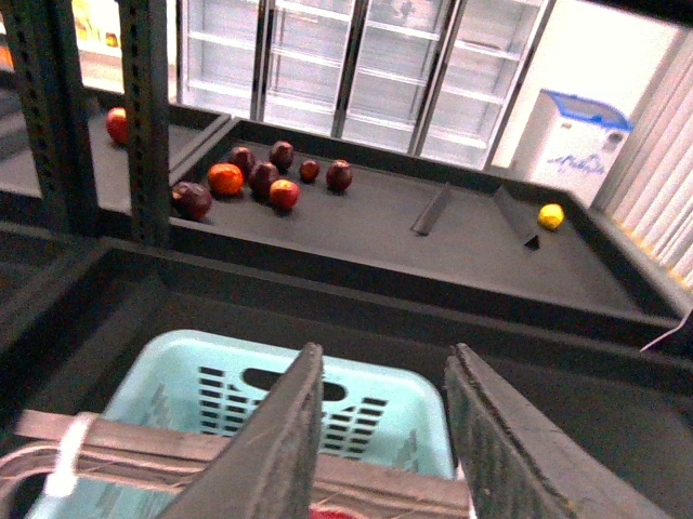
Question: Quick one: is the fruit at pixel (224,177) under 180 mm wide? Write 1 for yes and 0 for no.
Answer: 1

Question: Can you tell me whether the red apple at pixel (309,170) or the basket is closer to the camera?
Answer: the basket

